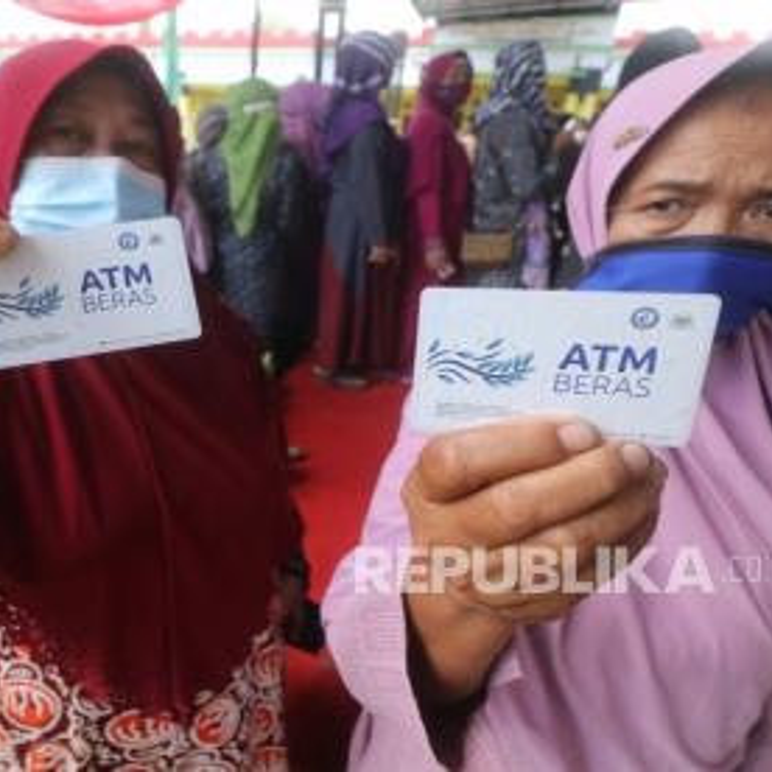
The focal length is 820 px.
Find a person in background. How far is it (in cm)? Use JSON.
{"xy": [359, 216], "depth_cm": 356.0}
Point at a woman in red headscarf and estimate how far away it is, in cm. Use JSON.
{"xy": [434, 188], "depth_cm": 353.0}
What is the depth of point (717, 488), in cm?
112.7
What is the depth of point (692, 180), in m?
1.148
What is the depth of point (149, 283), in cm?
99.4
